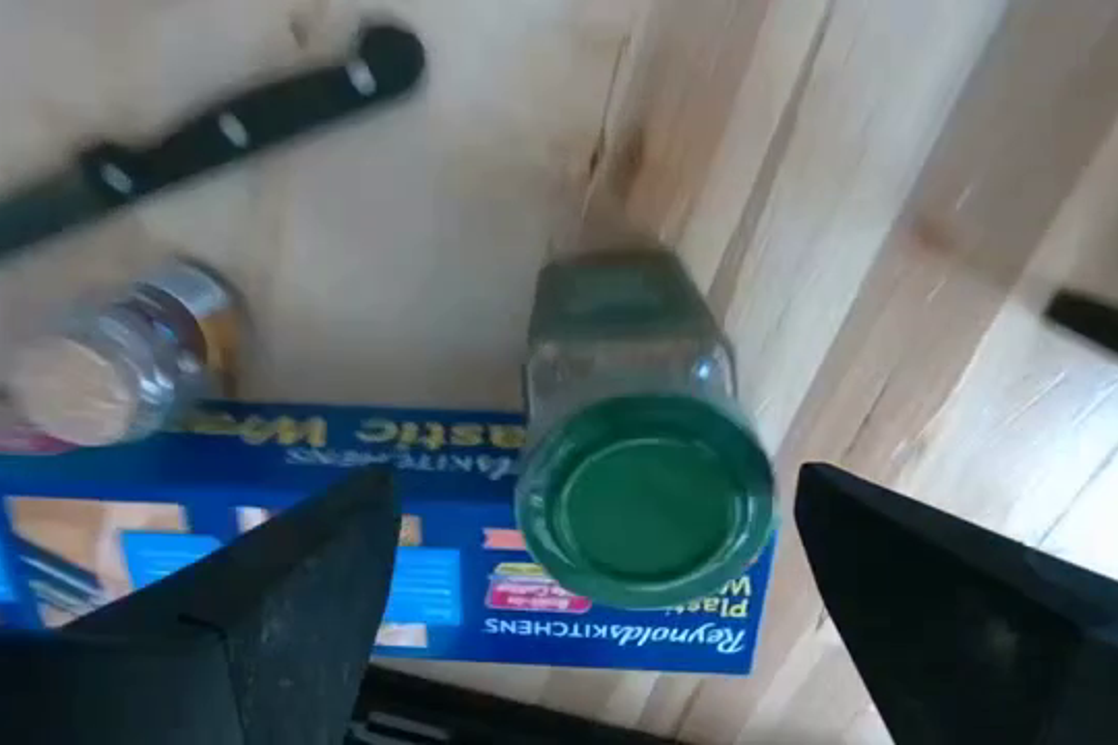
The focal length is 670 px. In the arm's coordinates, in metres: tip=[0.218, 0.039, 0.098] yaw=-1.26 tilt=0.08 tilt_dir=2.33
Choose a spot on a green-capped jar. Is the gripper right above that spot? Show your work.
Green-capped jar: at (646, 497)
Where the gripper would land: (603, 482)
Error right in the image: about 0.007 m
Error up in the image: about -0.003 m
Image right, in the arm's axes = (cos(yaw), sin(yaw)) = (cos(-1.26), sin(-1.26)) = (0.306, -0.952)
Image up, in the arm's axes = (-sin(yaw), cos(yaw)) = (0.952, 0.306)
Move = error right * image right + error up * image up = 0.007 * (0.306, -0.952) + (-0.003) * (0.952, 0.306) = (-0.001, -0.008) m
New position = tip + move = (0.218, 0.039) + (-0.001, -0.008) = (0.217, 0.031) m
Length of the move = sqrt((-0.001)^2 + (-0.008)^2) = 0.008 m
Lined up (within 0.02 m)? 0.008 < 0.02, so yes
